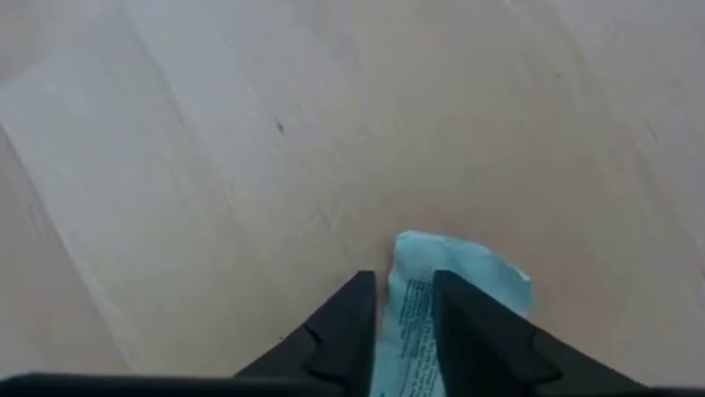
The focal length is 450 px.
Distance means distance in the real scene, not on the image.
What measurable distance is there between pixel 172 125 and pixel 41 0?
0.053 meters

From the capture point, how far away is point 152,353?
0.385 feet

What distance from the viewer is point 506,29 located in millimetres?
111

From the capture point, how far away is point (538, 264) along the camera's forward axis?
0.353ft

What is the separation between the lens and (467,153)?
0.110 m

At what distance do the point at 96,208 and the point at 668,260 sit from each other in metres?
0.147

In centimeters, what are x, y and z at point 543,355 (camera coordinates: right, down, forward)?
(2.8, 2.3, 6.5)

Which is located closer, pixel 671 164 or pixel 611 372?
pixel 611 372

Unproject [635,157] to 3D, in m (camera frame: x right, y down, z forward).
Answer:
(0.068, -0.010, 0.106)

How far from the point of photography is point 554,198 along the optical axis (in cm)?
10.8

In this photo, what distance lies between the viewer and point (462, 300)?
0.087 m

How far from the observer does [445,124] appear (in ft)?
0.365

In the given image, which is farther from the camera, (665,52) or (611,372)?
(665,52)

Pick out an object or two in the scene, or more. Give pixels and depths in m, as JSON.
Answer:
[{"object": "sachet", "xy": [420, 326], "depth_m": 0.104}]

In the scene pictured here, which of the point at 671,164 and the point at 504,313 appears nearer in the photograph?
the point at 504,313

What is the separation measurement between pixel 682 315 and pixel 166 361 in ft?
0.427

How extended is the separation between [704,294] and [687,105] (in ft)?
0.148

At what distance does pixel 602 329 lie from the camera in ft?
0.345
